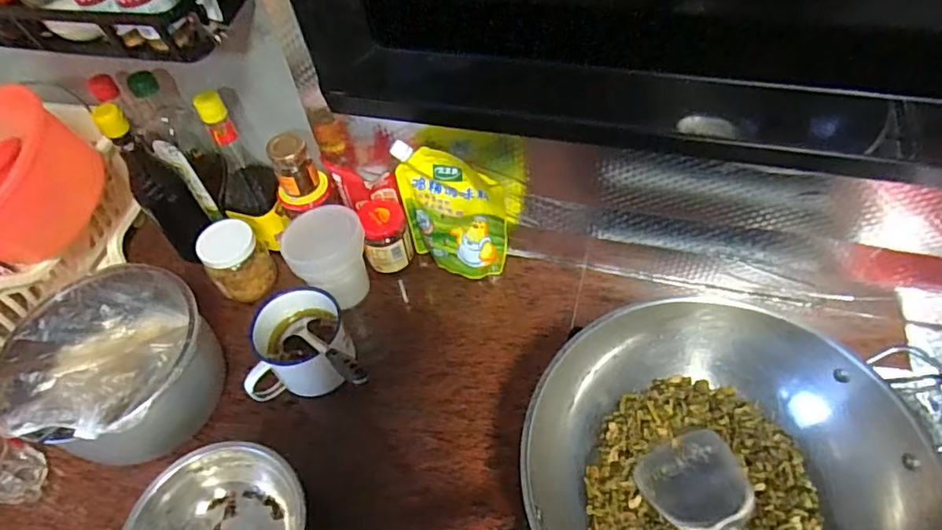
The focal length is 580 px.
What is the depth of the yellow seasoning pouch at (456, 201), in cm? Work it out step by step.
Edge pixels: (441, 150), (471, 279)
True span ≈ 17.5 cm
Span in the image = √((471 - 441)² + (279 - 150)²) = 132 px
Distance = focal length × true span / span in the image = 580 × 17.5 / 132 = 76.9 cm
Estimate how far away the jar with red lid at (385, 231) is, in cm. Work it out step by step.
Edge pixels: (376, 198), (395, 273)
True span ≈ 10.7 cm
Span in the image = √((395 - 376)² + (273 - 198)²) = 77 px
Distance = focal length × true span / span in the image = 580 × 10.7 / 77 = 80.6 cm
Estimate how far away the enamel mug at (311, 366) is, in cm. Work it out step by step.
Edge pixels: (302, 287), (302, 397)
True span ≈ 13.6 cm
Span in the image = 397 - 287 = 110 px
Distance = focal length × true span / span in the image = 580 × 13.6 / 110 = 71.7 cm
